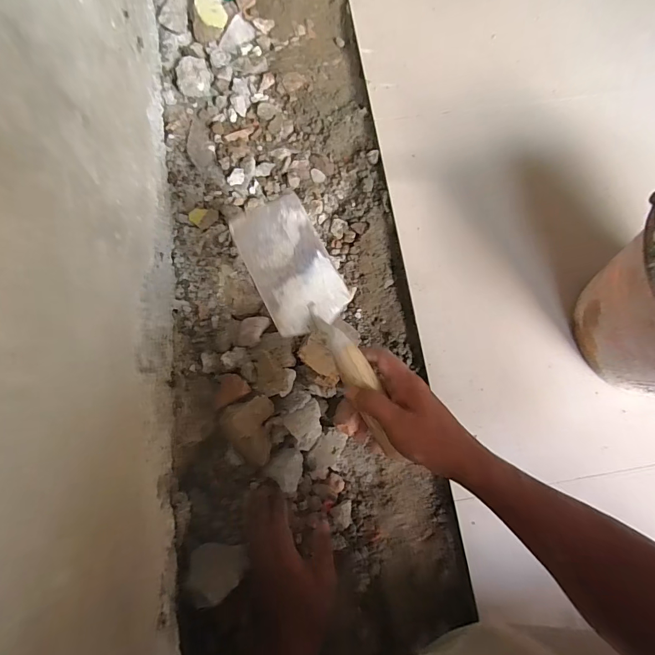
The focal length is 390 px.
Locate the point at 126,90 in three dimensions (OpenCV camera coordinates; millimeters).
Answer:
(-245, -289, 469)

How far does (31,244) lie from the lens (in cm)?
26.0

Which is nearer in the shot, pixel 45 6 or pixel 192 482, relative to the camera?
pixel 45 6

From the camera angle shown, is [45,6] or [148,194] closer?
[45,6]

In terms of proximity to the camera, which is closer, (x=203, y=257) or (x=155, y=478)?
(x=155, y=478)

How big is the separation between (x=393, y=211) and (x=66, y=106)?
43.1 cm

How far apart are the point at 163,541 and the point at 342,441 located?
0.250 meters

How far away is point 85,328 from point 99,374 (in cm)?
4.1

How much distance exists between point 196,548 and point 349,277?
1.388ft

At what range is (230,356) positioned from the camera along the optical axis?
1.737ft

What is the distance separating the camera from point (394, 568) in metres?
0.521

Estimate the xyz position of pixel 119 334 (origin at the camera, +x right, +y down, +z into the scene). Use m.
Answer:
(-0.202, 0.007, 0.375)

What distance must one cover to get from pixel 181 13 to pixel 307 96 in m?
0.256

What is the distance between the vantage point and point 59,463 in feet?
0.856

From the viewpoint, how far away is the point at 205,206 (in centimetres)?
59.7

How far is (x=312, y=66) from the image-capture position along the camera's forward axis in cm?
67.6

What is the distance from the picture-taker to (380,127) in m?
0.635

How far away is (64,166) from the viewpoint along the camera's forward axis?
317 millimetres

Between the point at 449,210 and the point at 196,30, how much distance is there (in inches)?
20.83

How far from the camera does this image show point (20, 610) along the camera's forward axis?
21.2cm

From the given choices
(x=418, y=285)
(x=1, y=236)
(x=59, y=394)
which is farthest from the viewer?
(x=418, y=285)

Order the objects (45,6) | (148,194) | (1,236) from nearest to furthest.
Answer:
(1,236) < (45,6) < (148,194)

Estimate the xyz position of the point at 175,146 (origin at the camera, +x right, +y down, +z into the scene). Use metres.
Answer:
(-0.236, -0.282, 0.599)
